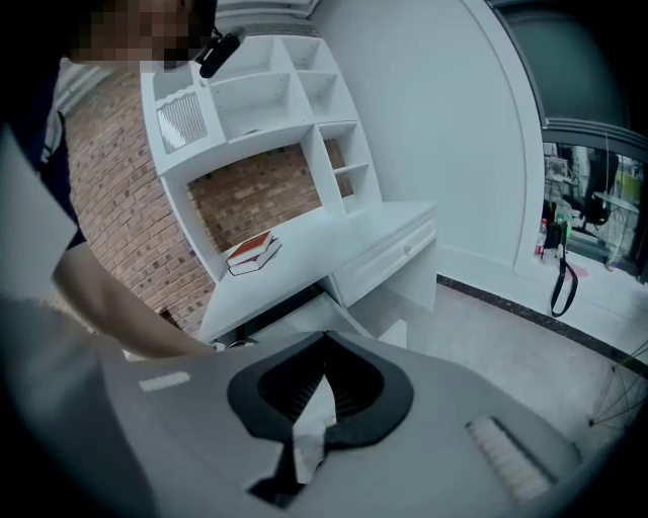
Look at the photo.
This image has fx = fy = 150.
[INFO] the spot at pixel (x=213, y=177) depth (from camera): 67.6 cm
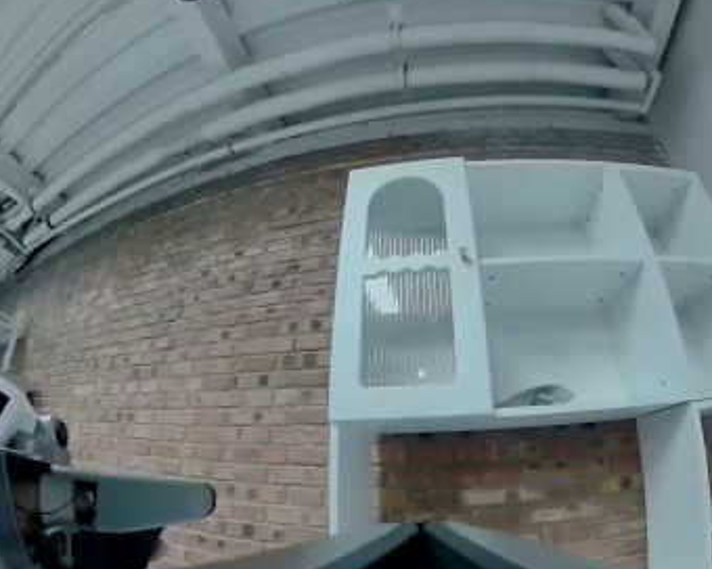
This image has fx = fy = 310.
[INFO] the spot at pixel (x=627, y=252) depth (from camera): 59.5 cm
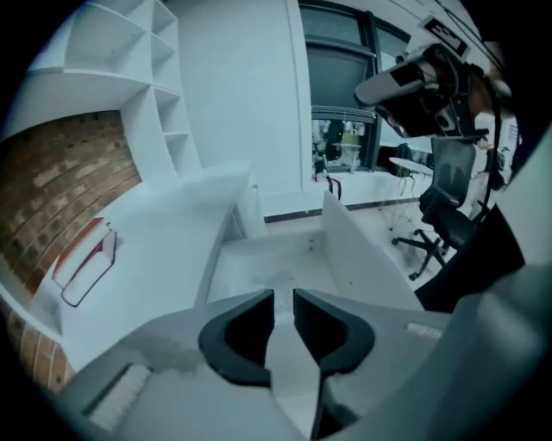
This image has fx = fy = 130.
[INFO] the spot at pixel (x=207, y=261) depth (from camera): 14.5 cm
